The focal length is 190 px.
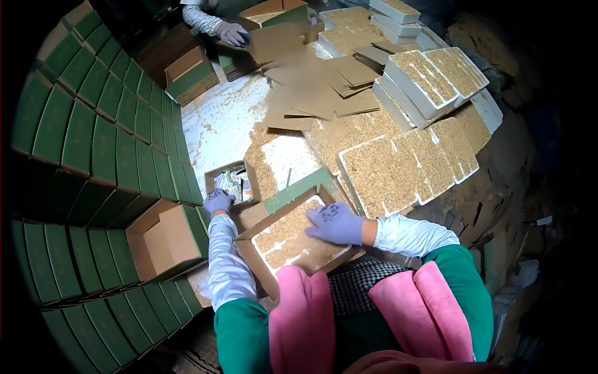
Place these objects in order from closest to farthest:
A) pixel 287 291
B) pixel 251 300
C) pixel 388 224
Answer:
pixel 287 291, pixel 251 300, pixel 388 224

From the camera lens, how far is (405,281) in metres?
0.243

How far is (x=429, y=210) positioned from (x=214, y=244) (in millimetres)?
1708

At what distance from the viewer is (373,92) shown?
0.684 metres

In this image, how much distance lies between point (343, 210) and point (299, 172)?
0.356m

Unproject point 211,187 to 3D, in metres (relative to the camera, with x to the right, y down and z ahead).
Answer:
(-0.317, 0.023, 0.631)

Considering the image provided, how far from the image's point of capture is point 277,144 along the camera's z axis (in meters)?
0.754

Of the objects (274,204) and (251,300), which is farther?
(274,204)

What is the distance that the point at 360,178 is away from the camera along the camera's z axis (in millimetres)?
544

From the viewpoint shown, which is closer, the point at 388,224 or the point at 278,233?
the point at 388,224

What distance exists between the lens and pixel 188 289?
61.7 cm

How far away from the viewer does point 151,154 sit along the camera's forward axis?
0.489 meters

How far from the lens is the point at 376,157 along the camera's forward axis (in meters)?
0.559

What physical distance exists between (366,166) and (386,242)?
0.279 meters

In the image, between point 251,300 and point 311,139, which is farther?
point 311,139

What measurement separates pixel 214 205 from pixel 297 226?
250 millimetres

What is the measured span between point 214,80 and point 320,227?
3.015 ft

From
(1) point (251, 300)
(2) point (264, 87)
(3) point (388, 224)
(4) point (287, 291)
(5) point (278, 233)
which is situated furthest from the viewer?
(2) point (264, 87)

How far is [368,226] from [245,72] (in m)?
0.932

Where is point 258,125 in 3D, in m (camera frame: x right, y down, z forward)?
(-0.179, -0.237, 0.780)

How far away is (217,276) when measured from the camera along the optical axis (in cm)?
33.0

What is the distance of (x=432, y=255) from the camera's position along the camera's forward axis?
274 mm

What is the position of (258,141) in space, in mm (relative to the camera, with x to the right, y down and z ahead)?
(-169, -163, 758)
